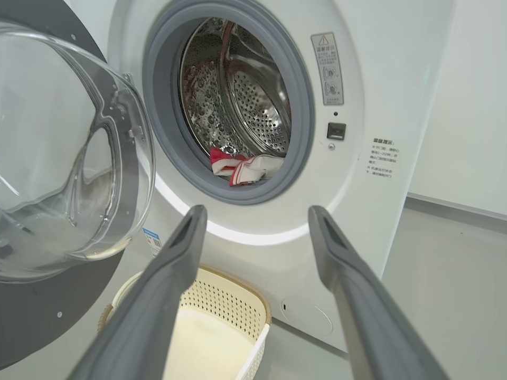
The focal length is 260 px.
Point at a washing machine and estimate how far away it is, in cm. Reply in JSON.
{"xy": [65, 141], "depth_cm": 26.8}
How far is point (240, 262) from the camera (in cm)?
53.1
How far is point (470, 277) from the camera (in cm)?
67.0
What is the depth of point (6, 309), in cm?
25.0
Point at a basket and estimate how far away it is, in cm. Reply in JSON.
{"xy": [222, 323], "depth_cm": 59.7}
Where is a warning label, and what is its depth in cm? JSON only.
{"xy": [323, 40], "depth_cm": 27.6}
